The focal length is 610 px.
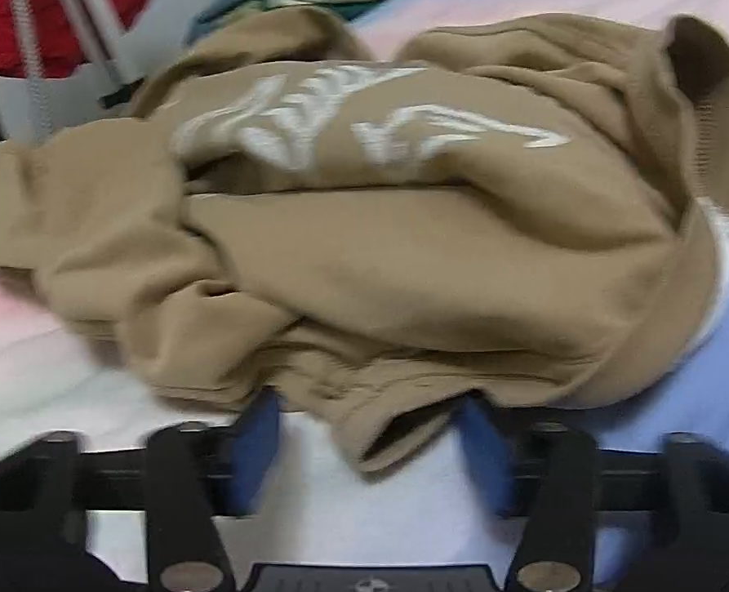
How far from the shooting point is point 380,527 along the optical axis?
0.508 feet

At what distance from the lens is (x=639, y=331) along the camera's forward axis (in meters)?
0.142

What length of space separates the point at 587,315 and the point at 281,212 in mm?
112

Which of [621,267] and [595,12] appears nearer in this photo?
[621,267]

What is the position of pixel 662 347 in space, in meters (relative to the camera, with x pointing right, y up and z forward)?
(0.076, -0.014, 0.144)

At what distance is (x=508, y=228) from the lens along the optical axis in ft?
0.594

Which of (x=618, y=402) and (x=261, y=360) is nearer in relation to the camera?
(x=618, y=402)

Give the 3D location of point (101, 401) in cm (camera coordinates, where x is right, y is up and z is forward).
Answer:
(-10.1, -4.2, 21.9)

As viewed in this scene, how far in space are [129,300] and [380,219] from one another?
0.094 metres

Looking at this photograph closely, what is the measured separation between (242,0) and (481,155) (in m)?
1.289

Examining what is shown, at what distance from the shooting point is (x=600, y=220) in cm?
16.0

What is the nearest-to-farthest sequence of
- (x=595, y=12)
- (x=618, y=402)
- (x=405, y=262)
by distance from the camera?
(x=618, y=402) → (x=405, y=262) → (x=595, y=12)

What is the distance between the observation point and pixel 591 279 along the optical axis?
0.516ft

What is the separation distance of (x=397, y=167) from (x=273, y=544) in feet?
0.405

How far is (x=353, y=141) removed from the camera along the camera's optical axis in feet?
0.672

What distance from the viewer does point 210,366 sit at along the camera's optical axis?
0.654 ft

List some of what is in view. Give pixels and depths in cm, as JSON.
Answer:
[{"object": "tan sweatshirt", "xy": [366, 208], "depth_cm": 20.3}]

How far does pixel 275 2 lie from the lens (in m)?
1.066
